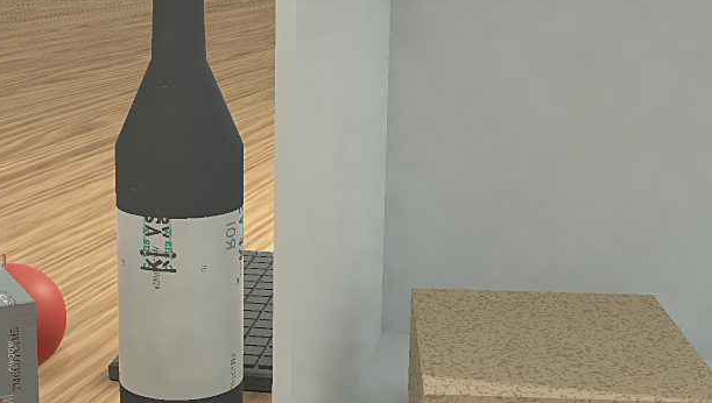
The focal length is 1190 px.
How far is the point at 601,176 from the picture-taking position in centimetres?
85.9

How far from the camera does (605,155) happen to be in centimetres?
85.6

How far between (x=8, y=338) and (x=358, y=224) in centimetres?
26.2

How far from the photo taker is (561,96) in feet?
2.793

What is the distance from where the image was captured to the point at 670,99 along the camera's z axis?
83.9cm

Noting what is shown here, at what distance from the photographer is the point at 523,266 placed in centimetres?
88.4

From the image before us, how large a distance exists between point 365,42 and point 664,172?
0.246 metres

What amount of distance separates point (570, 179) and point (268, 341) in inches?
9.78

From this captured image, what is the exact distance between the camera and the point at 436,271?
0.896 m

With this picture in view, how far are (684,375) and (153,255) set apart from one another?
0.301 meters

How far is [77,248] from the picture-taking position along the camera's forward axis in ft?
3.793

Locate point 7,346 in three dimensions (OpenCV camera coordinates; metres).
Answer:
(-0.172, 0.072, 0.586)

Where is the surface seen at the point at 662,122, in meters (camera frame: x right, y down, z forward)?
(0.215, -0.055, 0.844)

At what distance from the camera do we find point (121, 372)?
2.355 ft

